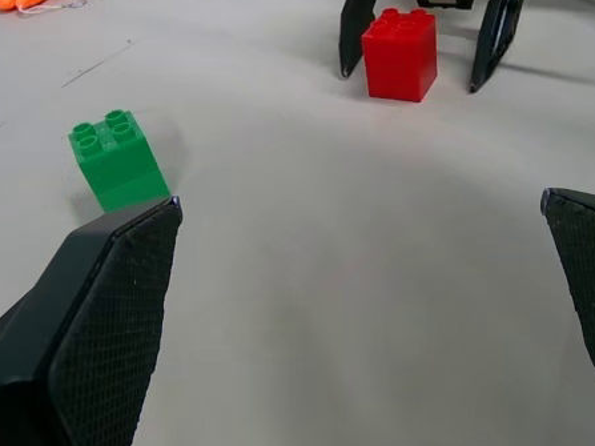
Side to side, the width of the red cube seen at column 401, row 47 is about 3.8 centimetres.
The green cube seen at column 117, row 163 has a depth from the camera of 23.5 centimetres.
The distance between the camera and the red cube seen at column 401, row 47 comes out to 26.4 centimetres.
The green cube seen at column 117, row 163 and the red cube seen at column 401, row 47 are 14.7 centimetres apart.
